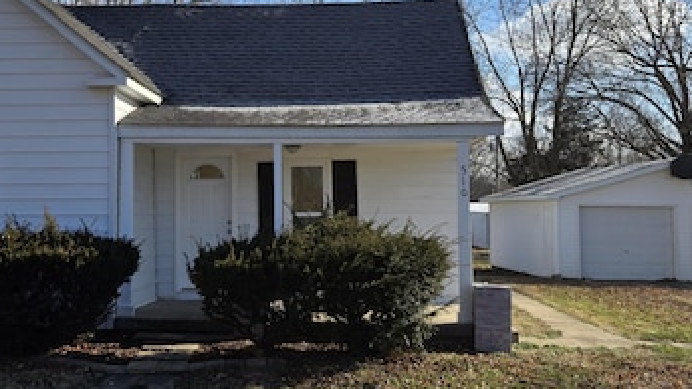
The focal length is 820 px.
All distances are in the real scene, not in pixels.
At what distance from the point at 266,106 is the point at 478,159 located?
34760 millimetres

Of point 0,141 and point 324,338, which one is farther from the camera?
point 0,141

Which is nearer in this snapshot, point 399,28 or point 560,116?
point 399,28

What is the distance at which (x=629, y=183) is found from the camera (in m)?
22.8

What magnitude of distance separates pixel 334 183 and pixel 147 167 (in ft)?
9.34

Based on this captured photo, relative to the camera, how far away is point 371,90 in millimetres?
12575

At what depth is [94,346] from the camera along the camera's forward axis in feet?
32.2

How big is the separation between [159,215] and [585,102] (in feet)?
89.2

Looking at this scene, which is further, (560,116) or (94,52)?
(560,116)

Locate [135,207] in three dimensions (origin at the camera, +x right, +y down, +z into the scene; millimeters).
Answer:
(-2955, 179, 11411)

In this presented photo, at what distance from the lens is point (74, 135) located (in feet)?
34.4

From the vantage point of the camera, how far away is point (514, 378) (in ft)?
27.6

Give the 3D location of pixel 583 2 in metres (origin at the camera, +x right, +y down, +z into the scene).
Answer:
(10.18, -8.23, 35.28)

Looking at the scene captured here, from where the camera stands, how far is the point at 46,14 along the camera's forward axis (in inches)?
401

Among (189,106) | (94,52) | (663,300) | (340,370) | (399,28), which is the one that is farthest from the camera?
(663,300)

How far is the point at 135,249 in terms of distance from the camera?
9.92m

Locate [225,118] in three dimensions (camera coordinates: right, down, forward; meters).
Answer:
(-1.65, -1.04, 11.06)

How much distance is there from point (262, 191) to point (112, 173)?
8.92 feet

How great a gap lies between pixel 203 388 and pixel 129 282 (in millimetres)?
3254

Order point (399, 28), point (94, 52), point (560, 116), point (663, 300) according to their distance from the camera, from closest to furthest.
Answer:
point (94, 52), point (399, 28), point (663, 300), point (560, 116)

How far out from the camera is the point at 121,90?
10603 mm

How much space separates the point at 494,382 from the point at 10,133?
6.73m

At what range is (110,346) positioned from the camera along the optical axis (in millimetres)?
9861
